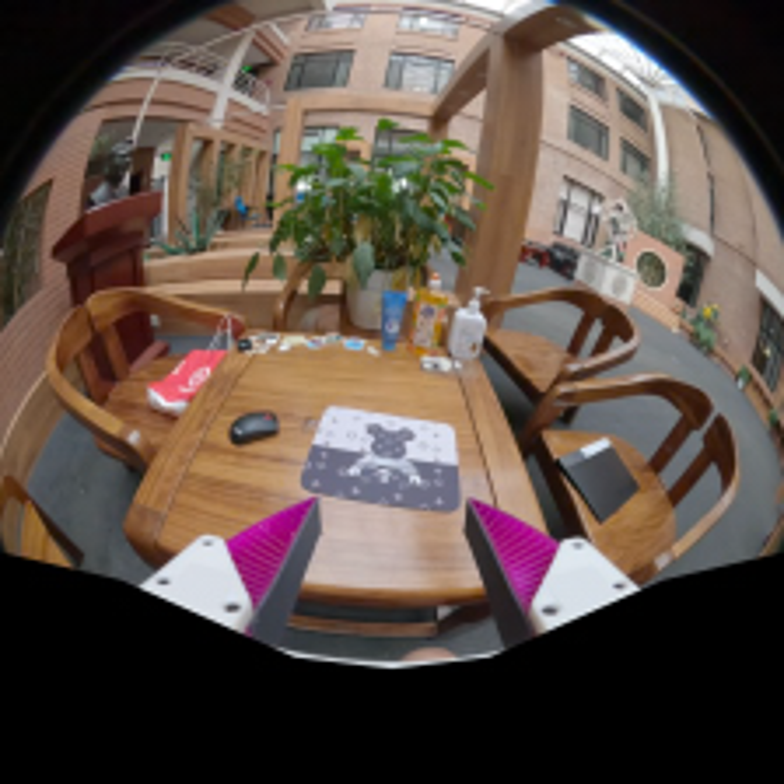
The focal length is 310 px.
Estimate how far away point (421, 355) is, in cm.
82.3
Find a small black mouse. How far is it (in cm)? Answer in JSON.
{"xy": [253, 428], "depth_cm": 49.6}
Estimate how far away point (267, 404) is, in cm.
58.9
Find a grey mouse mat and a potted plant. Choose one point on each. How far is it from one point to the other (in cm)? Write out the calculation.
Grey mouse mat: at (383, 456), depth: about 51.5 cm
Potted plant: at (365, 211), depth: about 99.2 cm
Difference in the image plane: about 77.9 cm
Depth difference = 99.2 - 51.5 = 47.7 cm
Distance = sqrt(difference in the image plane^2 + depth difference^2) = sqrt(77.9^2 + 47.7^2) = 91.3 cm
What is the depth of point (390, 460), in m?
0.513
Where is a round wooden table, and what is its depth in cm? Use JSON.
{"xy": [211, 491], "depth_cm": 39.9}
